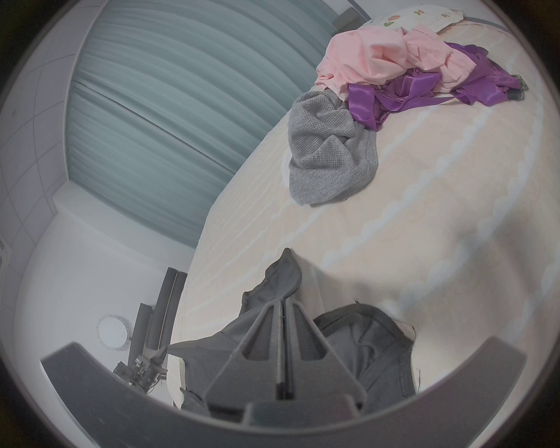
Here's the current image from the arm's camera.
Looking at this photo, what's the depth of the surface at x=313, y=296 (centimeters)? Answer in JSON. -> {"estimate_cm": 16.4}
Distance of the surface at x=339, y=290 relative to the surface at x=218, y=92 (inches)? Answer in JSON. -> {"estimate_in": 58.8}
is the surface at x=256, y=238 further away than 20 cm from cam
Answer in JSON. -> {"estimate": true}
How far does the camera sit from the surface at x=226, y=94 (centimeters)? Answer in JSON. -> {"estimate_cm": 95.9}
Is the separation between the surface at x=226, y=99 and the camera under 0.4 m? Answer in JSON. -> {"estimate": false}
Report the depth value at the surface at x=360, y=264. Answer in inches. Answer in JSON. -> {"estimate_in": 5.5}
